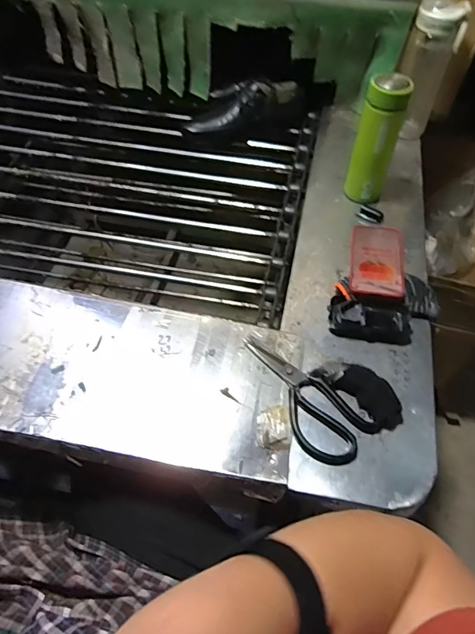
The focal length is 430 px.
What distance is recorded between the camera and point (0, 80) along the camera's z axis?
1048mm

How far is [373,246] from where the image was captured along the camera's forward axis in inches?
26.43

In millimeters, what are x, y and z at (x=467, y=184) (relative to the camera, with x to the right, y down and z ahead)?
(559, -322, 1046)

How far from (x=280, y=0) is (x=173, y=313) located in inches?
24.50

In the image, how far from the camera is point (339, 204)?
0.755 metres

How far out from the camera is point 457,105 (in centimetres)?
211.6

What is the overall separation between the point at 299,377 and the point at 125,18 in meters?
0.808

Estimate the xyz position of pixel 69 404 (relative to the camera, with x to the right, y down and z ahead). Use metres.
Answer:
(-0.204, 0.107, 0.532)

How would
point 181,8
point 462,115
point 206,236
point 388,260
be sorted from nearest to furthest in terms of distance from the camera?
1. point 388,260
2. point 181,8
3. point 206,236
4. point 462,115

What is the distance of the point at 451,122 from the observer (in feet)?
7.096

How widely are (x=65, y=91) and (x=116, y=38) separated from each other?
0.241 meters

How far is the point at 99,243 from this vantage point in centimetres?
162.8

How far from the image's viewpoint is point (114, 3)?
86.5cm

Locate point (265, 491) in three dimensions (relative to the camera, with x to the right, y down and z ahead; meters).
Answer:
(0.032, 0.197, 0.488)

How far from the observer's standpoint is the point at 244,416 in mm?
526

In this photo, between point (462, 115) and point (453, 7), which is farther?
point (462, 115)

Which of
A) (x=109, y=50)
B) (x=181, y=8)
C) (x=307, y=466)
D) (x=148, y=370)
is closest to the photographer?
(x=307, y=466)

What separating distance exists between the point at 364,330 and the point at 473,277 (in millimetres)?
625

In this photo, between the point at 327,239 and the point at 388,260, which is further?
the point at 327,239

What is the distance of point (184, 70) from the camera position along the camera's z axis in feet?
3.047

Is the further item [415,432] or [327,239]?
[327,239]

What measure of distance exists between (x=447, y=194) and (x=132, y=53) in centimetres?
80.8

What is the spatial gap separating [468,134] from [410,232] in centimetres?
177.4
